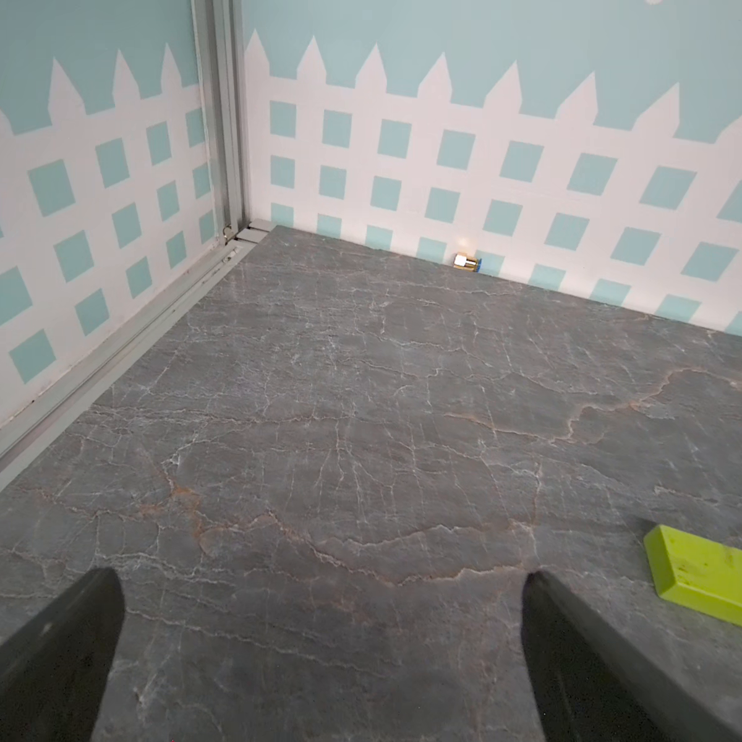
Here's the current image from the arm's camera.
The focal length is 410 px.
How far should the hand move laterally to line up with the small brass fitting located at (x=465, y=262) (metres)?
Right: 0.156 m.
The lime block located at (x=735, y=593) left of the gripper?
Nope.
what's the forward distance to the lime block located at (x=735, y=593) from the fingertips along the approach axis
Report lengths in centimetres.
5.9 cm.
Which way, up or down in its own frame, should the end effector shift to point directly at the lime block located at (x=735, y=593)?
Down.
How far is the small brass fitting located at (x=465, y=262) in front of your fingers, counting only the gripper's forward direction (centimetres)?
37.0 cm.
